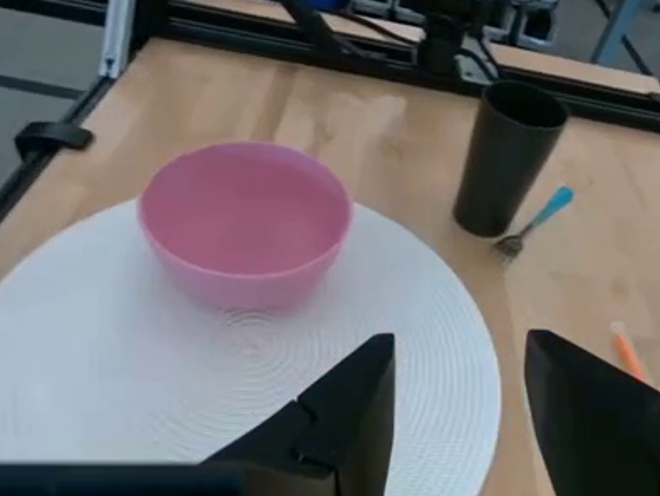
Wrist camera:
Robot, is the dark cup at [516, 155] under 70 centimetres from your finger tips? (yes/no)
Yes.
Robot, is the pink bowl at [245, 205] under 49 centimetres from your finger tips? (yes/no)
Yes.
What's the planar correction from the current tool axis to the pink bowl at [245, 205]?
Left by 14.5 centimetres and down by 6.2 centimetres.
